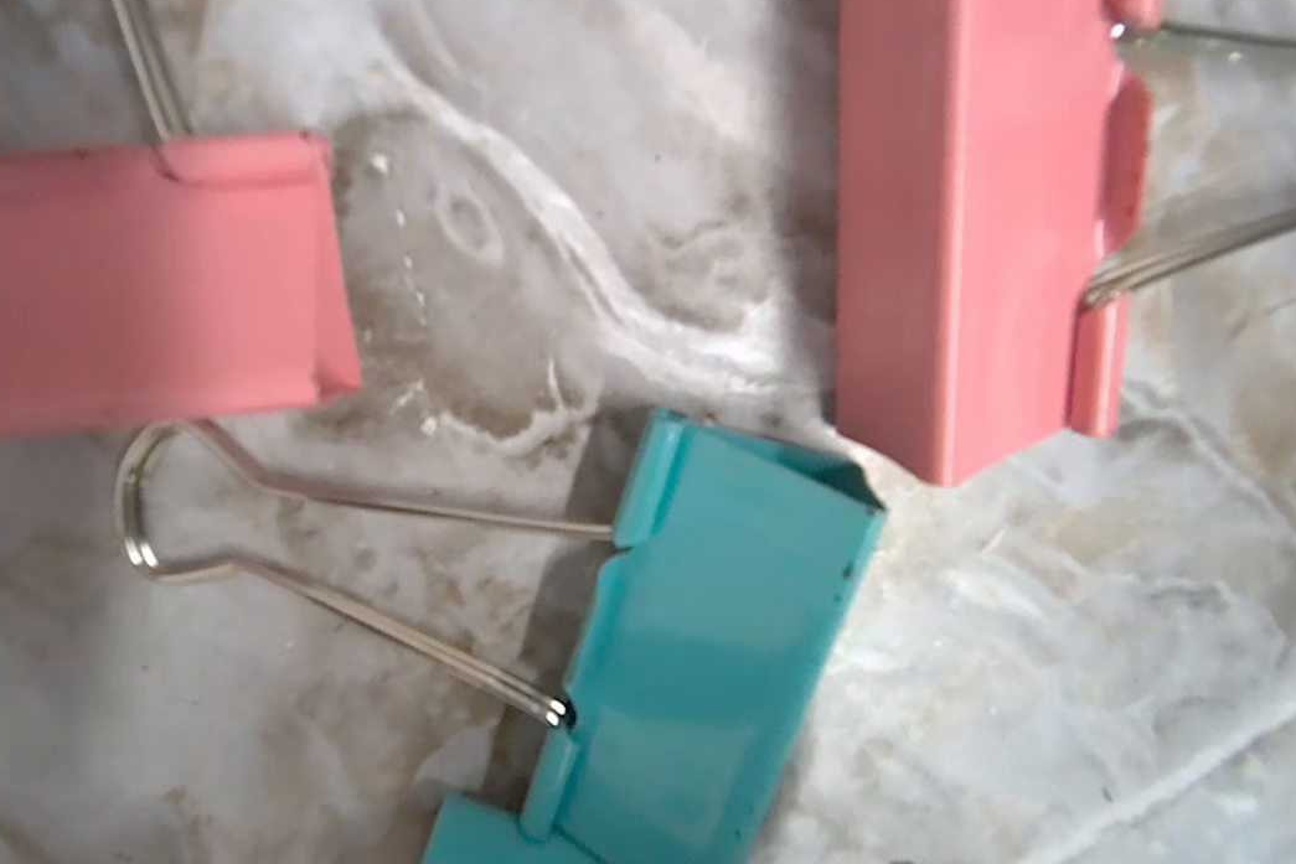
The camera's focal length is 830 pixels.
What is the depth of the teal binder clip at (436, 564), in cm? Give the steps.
Actual span ≈ 7.9 cm
Edge pixels: (133, 443), (804, 712)
Span in the image = √((804 - 133)² + (712 - 443)²) = 723 px
Depth = focal length × actual span / span in the image = 830 × 7.9 / 723 = 9.1 cm
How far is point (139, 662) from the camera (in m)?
0.102
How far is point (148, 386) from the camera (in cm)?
7.7
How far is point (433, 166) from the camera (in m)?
0.088
